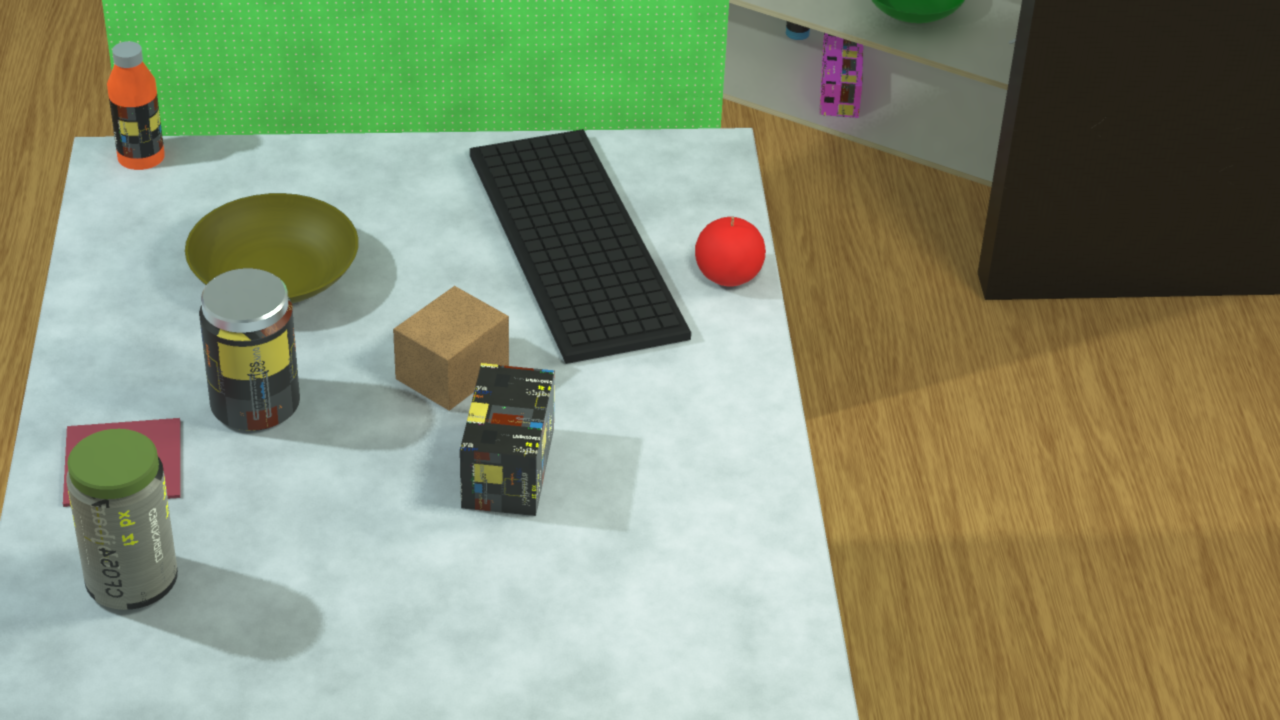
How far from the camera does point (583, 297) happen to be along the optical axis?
7.666 feet

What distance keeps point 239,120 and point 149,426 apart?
845 mm

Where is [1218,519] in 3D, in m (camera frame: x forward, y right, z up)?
(3.314, 0.821, -0.226)

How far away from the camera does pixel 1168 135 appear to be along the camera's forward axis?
11.402ft

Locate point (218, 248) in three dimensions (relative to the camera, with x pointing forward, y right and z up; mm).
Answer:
(2381, -430, 114)

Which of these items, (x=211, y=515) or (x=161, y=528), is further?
(x=211, y=515)

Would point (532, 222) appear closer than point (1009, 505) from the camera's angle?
Yes

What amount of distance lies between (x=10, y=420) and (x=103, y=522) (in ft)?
4.976

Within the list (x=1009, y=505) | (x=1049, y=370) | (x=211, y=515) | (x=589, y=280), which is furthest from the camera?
(x=1049, y=370)

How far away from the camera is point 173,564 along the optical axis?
2.028 m

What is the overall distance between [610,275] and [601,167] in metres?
0.188

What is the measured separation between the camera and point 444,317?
7.322 ft

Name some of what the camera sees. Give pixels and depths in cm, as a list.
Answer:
- keyboard (578, 247): 239.7 cm
- box (450, 346): 220.0 cm

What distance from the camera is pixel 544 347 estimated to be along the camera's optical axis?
90.67 inches

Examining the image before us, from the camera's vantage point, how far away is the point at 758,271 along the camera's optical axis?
7.762 feet

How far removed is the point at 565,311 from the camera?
2.319m

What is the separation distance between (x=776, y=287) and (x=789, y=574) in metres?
0.404

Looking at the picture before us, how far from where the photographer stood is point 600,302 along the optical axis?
233.2 centimetres
